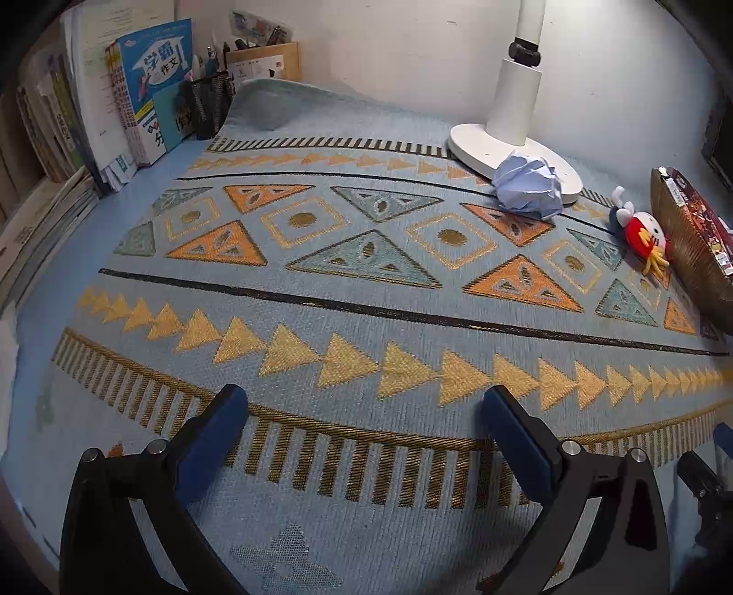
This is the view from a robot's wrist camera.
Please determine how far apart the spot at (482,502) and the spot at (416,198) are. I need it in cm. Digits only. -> 19.5
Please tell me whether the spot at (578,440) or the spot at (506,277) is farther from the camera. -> spot at (506,277)
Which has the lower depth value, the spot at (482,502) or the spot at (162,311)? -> spot at (482,502)
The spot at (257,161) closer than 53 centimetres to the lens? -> Yes
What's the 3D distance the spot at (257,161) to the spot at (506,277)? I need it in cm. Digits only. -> 24.7
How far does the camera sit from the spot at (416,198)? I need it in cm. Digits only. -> 19.7
